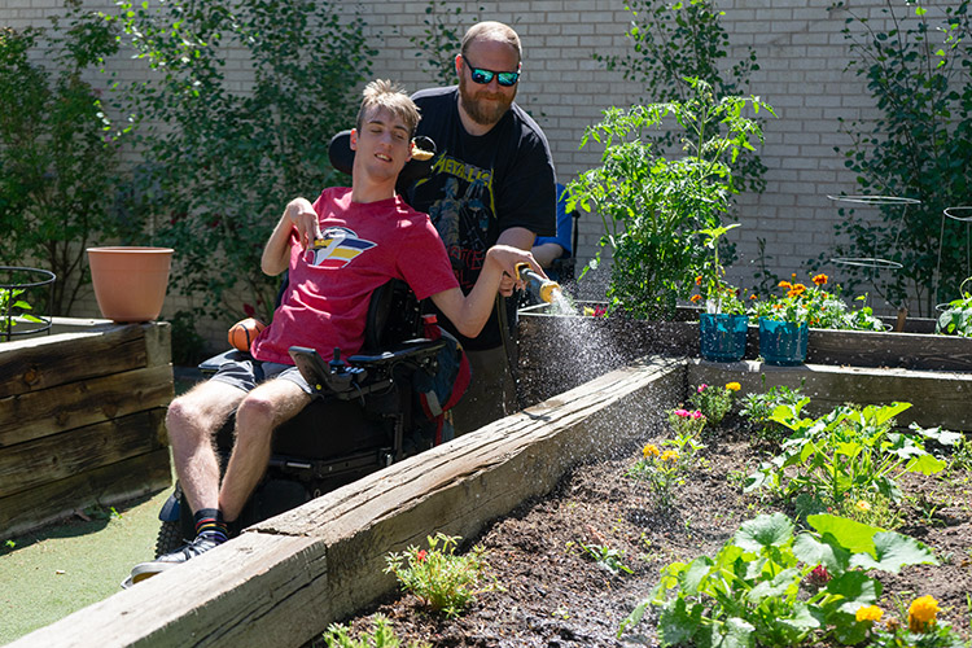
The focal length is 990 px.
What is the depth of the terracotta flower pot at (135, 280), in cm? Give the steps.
Edge pixels: (86, 251), (173, 251)
Actual size ≈ 34.0 cm
Apparent size = 173 − 86 = 87 px
Distance from the camera = focal length × actual size / apparent size = 990 × 34.0 / 87 = 386.9 cm
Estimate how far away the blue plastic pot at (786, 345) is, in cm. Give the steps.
Edge pixels: (759, 341), (808, 341)
Actual size ≈ 18.4 cm
Apparent size = 808 − 759 = 49 px
Distance from the camera = focal length × actual size / apparent size = 990 × 18.4 / 49 = 371.8 cm
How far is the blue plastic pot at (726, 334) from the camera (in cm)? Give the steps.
Edge pixels: (723, 313), (723, 362)
Actual size ≈ 18.9 cm
Apparent size = 362 − 313 = 49 px
Distance from the camera = focal length × actual size / apparent size = 990 × 18.9 / 49 = 381.9 cm
